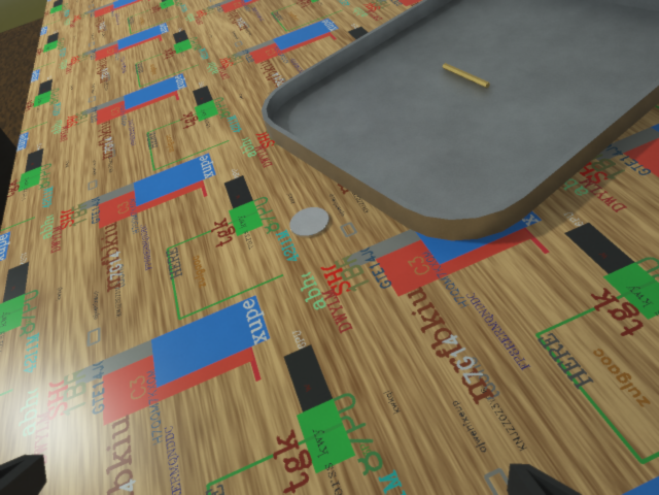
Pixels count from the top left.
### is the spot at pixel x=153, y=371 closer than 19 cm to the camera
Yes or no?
no

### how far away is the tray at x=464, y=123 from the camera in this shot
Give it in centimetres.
Around 33.3 cm.

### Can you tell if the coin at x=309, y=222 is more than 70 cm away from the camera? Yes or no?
no

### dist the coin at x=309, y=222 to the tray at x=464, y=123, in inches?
That's roughly 4.9 in.

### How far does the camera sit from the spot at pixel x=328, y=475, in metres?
Close to 0.201 m.

